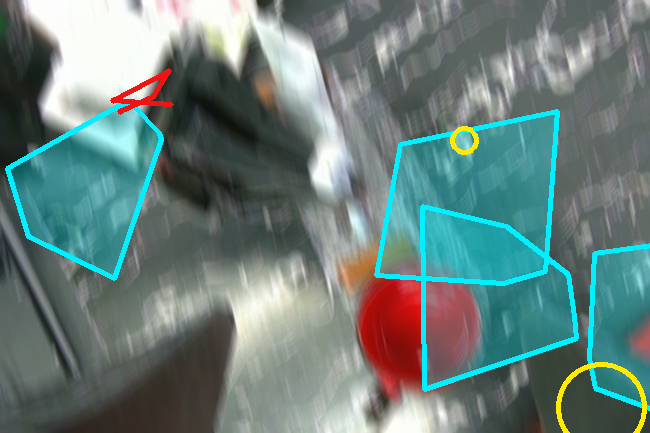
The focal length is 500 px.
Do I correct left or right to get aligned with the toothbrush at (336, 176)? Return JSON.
{"result": "left"}
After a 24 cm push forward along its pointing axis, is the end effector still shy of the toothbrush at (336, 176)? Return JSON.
{"result": false}
